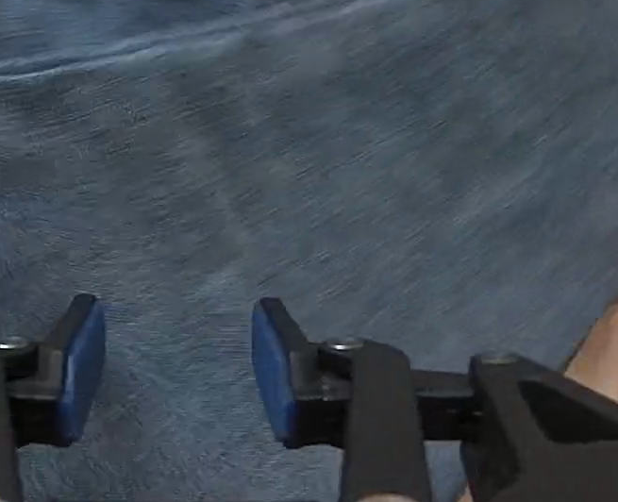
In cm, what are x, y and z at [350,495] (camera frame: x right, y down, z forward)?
(0.5, 2.6, 7.2)

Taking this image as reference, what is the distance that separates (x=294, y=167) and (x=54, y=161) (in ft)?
0.273

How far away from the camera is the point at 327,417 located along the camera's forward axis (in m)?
0.105

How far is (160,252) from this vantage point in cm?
21.2

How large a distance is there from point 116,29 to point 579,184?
0.718 ft

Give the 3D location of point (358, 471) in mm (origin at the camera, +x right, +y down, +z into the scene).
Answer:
(6, 24, 77)

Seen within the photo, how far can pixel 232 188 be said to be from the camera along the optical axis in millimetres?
228

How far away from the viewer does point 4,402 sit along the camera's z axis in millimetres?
85

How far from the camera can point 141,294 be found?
0.205 metres

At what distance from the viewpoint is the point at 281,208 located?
238mm

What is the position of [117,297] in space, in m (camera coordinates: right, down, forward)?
(-0.054, 0.014, 0.200)

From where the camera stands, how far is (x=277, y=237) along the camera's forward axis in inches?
9.31

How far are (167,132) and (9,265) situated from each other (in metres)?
0.064

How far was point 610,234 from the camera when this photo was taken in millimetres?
334

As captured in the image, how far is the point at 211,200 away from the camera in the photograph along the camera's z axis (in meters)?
0.223
